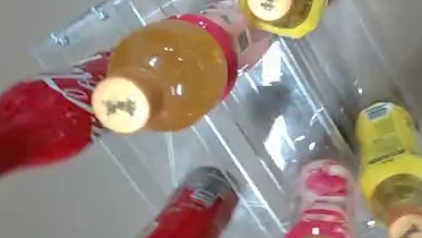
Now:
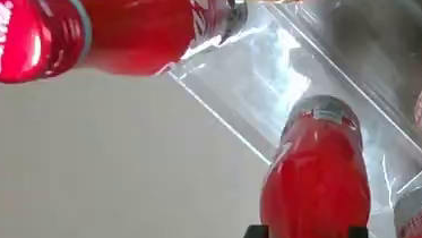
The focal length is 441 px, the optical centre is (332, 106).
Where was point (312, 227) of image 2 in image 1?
out of view
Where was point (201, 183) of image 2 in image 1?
[114, 175]
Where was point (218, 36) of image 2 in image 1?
hidden
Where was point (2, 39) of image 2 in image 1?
out of view
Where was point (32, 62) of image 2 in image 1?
out of view
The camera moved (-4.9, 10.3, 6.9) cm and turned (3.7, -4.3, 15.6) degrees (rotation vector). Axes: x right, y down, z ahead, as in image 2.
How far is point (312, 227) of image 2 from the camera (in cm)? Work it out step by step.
In image 1: out of view, so can't triangulate
Estimated depth ≈ 16.3 cm
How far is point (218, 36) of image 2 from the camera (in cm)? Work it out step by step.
In image 1: hidden, so can't triangulate
Estimated depth ≈ 23.9 cm
